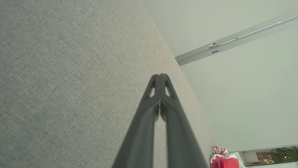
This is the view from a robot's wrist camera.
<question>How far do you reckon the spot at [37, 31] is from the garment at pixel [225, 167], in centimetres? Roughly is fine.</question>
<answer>The distance is about 59cm.</answer>
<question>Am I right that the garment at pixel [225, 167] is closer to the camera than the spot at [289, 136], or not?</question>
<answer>yes</answer>
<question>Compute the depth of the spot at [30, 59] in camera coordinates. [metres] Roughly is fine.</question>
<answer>0.14m or so.</answer>
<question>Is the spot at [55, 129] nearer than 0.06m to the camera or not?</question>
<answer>no</answer>
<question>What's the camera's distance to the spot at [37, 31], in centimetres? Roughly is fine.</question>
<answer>Roughly 15cm from the viewpoint.</answer>
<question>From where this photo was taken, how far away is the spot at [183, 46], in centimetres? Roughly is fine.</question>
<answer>It's about 77cm away.</answer>
